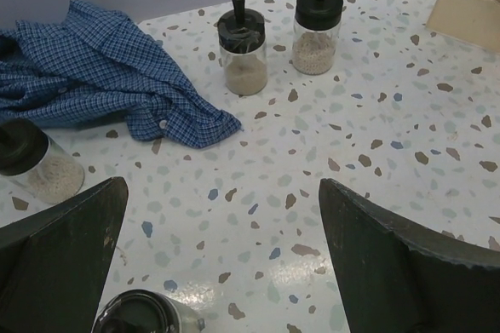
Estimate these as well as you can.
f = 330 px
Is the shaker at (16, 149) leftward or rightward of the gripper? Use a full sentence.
To line up with the shaker at (16, 149), the gripper must shift left.
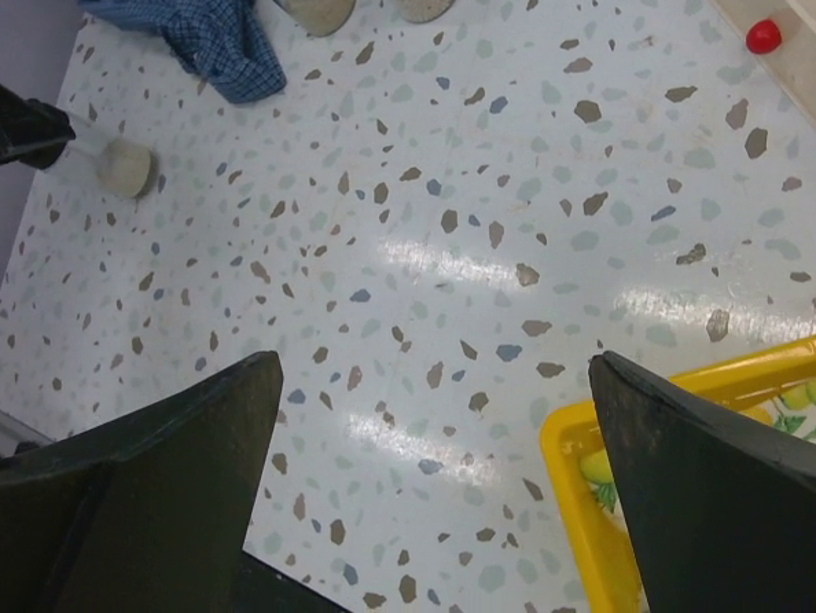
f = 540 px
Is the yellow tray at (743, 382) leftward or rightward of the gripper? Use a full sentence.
To line up with the yellow tray, the gripper must shift right.
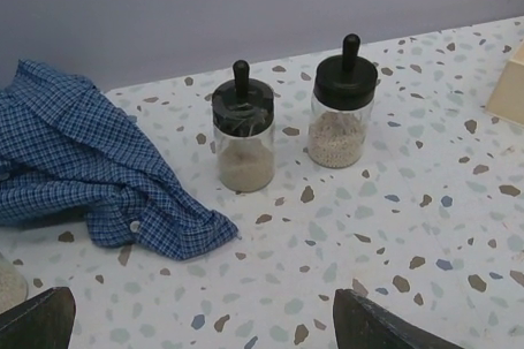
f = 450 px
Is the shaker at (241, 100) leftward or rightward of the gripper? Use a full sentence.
To line up with the shaker at (241, 100), the gripper must shift right.
